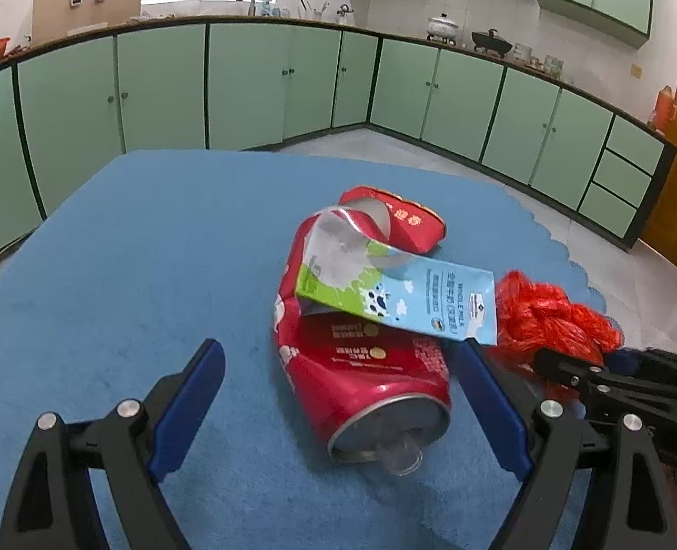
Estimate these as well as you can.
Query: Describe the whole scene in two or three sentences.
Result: A crushed can, a flattened milk package and a crumpled plastic bag lie on a cloth-like surface with a scalloped edge. Gripper fingers reach in from both sides of the view. Behind them is a kitchen with a long row of cabinets and some cookware on the counter.
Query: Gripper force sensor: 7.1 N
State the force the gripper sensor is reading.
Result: 7.1 N
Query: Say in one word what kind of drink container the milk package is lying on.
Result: Can
Query: i need the depth for the spot at pixel column 148, row 67
Result: roughly 36.7 inches
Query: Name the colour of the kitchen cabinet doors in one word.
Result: Green
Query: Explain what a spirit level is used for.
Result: A spirit level is used to check whether a surface is perfectly horizontal or vertical.
